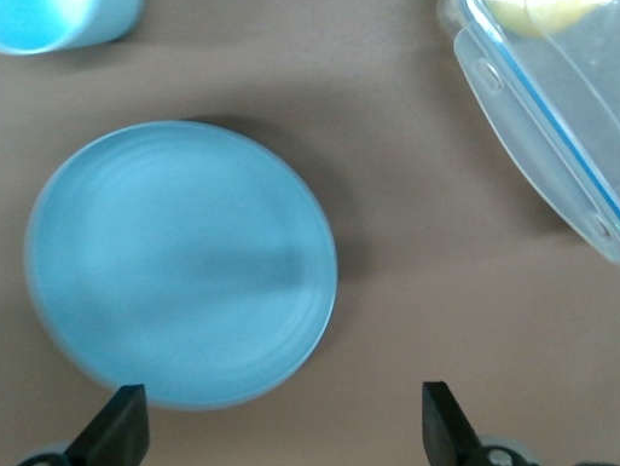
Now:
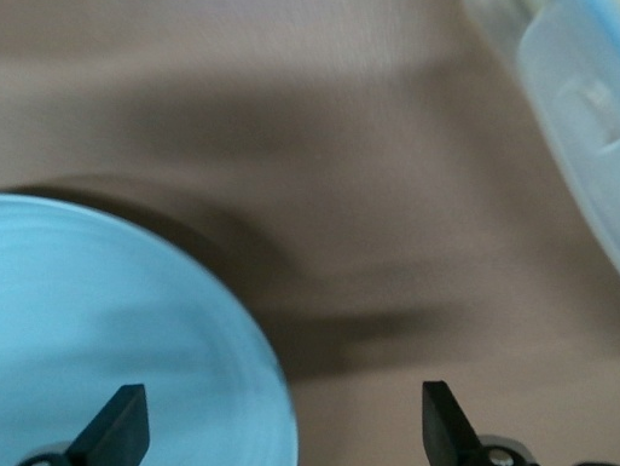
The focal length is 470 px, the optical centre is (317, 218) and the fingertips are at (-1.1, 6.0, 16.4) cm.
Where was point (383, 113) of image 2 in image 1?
[391, 80]
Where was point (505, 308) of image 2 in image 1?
[463, 203]
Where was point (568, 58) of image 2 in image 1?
[476, 48]
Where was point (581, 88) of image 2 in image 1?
[485, 62]
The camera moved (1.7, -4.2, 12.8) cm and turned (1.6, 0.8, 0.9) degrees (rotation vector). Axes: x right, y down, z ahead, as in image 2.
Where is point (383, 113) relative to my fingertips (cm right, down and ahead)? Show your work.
In image 1: (391, 80)
Lens distortion: small
Corrected for the turn = (391, 80) rotated by (-1.6, -0.8, -0.9) degrees = (382, 93)
Shift in y = 93 − 113 = -20 px
Pixels from centre = 93 − 218 = -125 px
Depth = (focal length × move down − pixels from centre × move ahead) ÷ shift = (470 × (-4.2) − (-125) × 12.8) ÷ (-20) = (-1974 − (-1600)) ÷ (-20) = -374 ÷ (-20) = 18.7 cm
Right of the camera = (x − centre x) × depth ÷ focal length = (383 − 317) × 18.7 ÷ 470 = 2.6 cm
Down from the camera = (y − centre y) × depth ÷ focal length = (113 − 218) × 18.7 ÷ 470 = -4.2 cm
From the fingertips = (right, down, depth) − fingertips = (2.6, -4.2, 18.7) − (-1.1, 6.0, 16.4) = (3.7, -10.2, 2.3) cm
Between the fingers? no
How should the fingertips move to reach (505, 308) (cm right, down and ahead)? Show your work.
In image 1: (463, 203)
Lens distortion: small
Corrected for the turn = (463, 203) rotated by (-1.6, -0.8, -0.9) degrees = (456, 214)
Shift in y = 214 − 308 = -94 px
Pixels from centre = 214 − 218 = -4 px
Depth = (focal length × move down − pixels from centre × move ahead) ÷ shift = (470 × (-4.2) − (-4) × 12.8) ÷ (-94) = (-1974 − (-51.2)) ÷ (-94) = -1922.8 ÷ (-94) = 20.5 cm
Right of the camera = (x − centre x) × depth ÷ focal length = (505 − 317) × 20.5 ÷ 470 = 8.2 cm
Down from the camera = (y − centre y) × depth ÷ focal length = (308 − 218) × 20.5 ÷ 470 = 3.9 cm
From the fingertips = (right, down, depth) − fingertips = (8.2, 3.9, 20.5) − (-1.1, 6.0, 16.4) = (9.3, -2.1, 4.1) cm
Between the fingers? no
